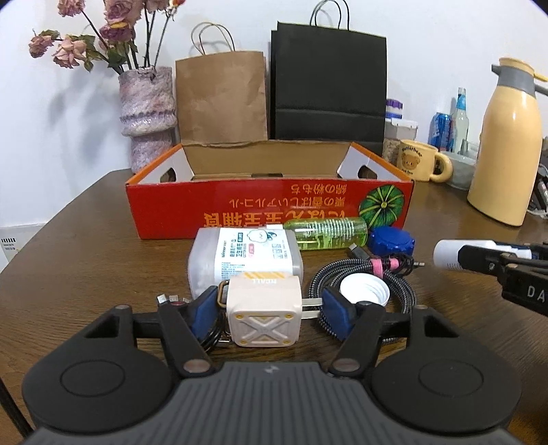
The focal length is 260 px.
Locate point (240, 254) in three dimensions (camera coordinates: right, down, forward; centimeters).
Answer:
(-2.4, 1.9, 18.5)

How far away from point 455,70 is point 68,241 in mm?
1060

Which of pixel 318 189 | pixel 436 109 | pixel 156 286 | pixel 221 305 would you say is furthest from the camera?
pixel 436 109

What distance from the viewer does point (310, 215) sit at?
0.28 meters

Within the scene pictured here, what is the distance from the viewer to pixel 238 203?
262mm

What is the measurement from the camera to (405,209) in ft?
0.91

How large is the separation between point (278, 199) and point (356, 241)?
0.303 feet

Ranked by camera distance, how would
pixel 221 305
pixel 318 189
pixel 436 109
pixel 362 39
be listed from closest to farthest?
pixel 221 305 < pixel 318 189 < pixel 362 39 < pixel 436 109

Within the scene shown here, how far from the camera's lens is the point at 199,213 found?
0.27m

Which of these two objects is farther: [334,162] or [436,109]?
[436,109]

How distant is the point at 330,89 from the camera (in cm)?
47.7

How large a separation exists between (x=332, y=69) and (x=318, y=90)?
59 mm

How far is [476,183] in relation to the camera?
371mm

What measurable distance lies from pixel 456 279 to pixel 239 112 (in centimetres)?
50.7

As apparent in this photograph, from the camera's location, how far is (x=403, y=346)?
6.06 inches

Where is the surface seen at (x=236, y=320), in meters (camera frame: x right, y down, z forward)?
(-0.020, 0.050, 0.132)

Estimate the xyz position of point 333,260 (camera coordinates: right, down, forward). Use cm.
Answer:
(6.1, 3.2, 25.1)

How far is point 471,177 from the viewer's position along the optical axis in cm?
43.8

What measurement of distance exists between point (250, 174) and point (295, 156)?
0.298ft

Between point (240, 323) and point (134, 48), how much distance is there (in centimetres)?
53.9

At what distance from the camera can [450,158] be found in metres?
0.45

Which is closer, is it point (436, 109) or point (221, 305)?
point (221, 305)

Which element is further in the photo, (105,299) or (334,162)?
(334,162)
